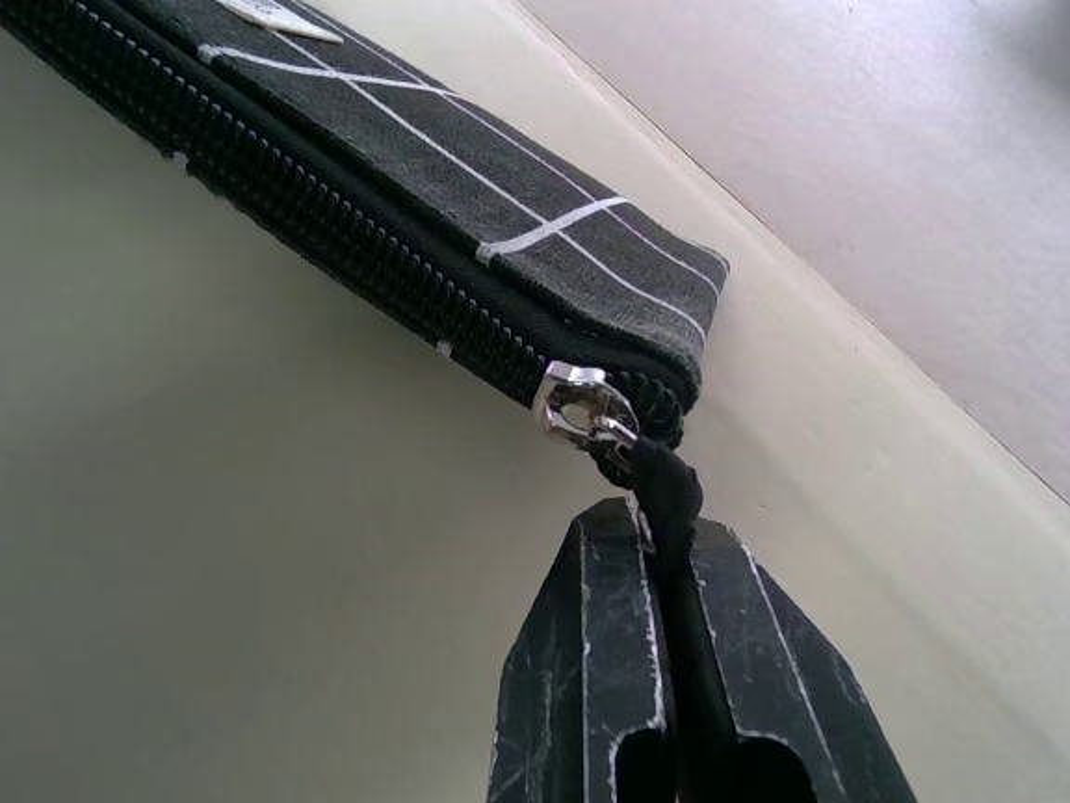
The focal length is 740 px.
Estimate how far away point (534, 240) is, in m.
0.10
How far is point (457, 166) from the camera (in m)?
0.11
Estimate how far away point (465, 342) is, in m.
0.09
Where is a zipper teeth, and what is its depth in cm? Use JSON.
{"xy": [316, 222], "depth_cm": 8.7}
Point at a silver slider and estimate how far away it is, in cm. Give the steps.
Location: (578, 404)
Endpoints: (537, 391), (638, 424)
Size in the image = sqrt((638 - 537)^2 + (424 - 391)^2) = 106 px
Real size ≈ 1.3 cm
Distance = focal length * real size / size in the image = 740 * 1.3 / 106 = 9.1 cm
